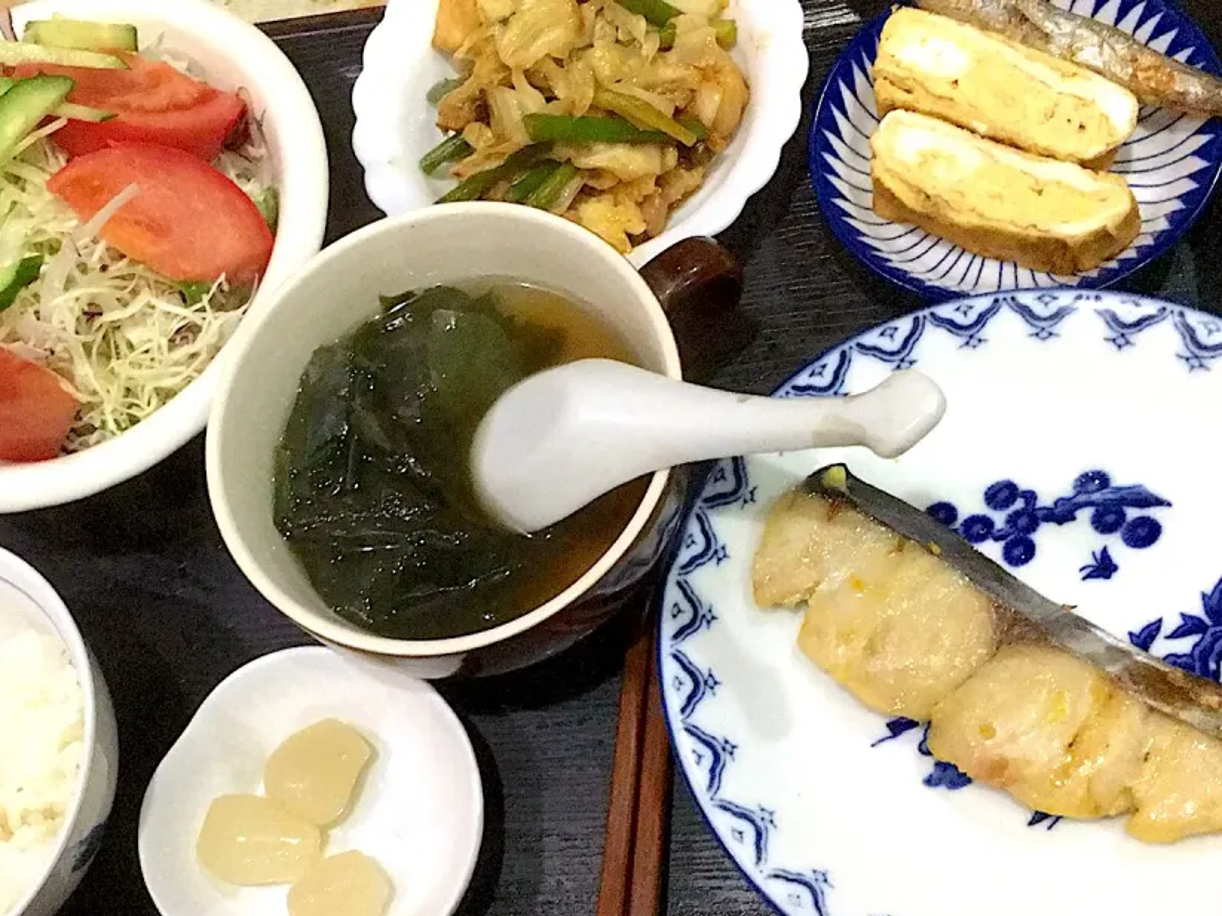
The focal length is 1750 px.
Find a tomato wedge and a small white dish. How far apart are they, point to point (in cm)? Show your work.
Tomato wedge: at (144, 109), depth ≈ 50.9 cm
Small white dish: at (379, 824), depth ≈ 45.6 cm
Gap across the image ≈ 21.2 cm
Depth gap = 50.9 - 45.6 = 5.3 cm
Distance = sqrt(gap across the image^2 + depth gap^2) = sqrt(21.2^2 + 5.3^2) = 21.9 cm
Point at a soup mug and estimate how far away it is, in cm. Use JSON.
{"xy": [349, 306], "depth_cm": 42.2}
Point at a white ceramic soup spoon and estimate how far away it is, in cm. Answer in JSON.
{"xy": [662, 431], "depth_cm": 37.1}
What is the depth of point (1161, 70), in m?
0.464
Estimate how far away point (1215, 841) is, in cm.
39.7
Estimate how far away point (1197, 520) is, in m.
0.426
